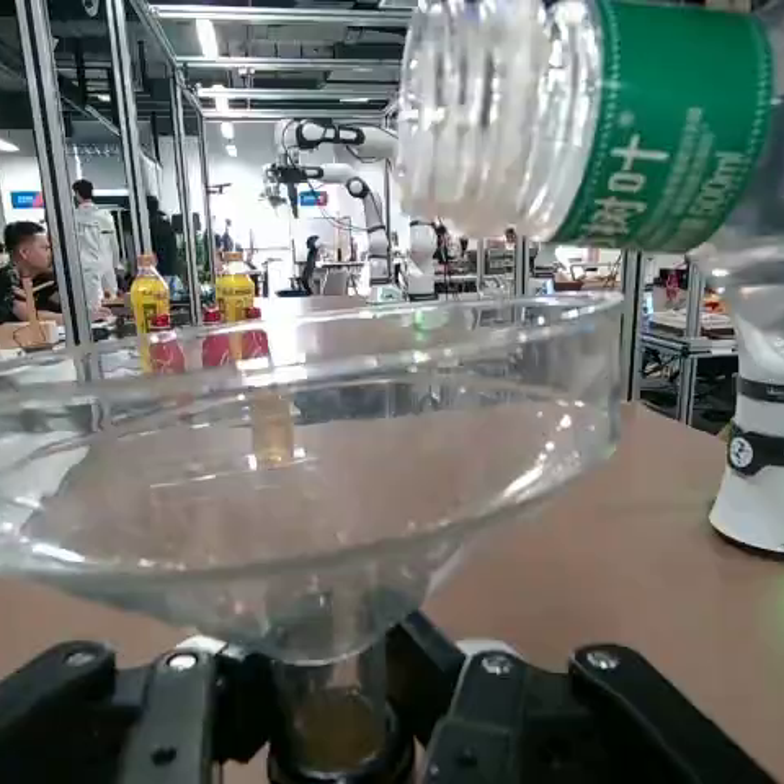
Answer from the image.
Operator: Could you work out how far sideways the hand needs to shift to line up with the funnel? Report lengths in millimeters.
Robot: left: 9
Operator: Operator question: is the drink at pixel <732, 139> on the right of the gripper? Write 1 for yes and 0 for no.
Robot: 1
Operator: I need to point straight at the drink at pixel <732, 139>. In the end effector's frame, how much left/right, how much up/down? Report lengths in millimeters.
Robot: right: 90 / up: 113
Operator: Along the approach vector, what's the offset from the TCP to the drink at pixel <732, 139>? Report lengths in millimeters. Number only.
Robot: 9
